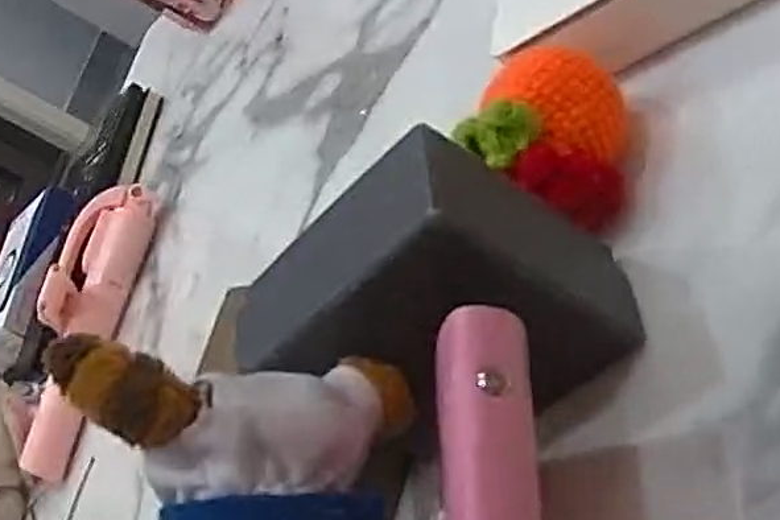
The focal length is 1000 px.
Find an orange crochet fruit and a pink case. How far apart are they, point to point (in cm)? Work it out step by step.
Orange crochet fruit: at (565, 85), depth: about 26.8 cm
Pink case: at (485, 388), depth: about 17.4 cm
Offset in the image plane: about 8.4 cm
Depth offset = 26.8 - 17.4 = 9.4 cm
Straight-line distance = sqrt(offset in the image plane^2 + depth offset^2) = sqrt(8.4^2 + 9.4^2) = 12.6 cm
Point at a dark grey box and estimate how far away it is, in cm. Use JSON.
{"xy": [426, 234], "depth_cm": 21.1}
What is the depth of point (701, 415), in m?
0.234
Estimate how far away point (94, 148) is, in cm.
66.6
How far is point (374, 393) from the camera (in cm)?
21.8
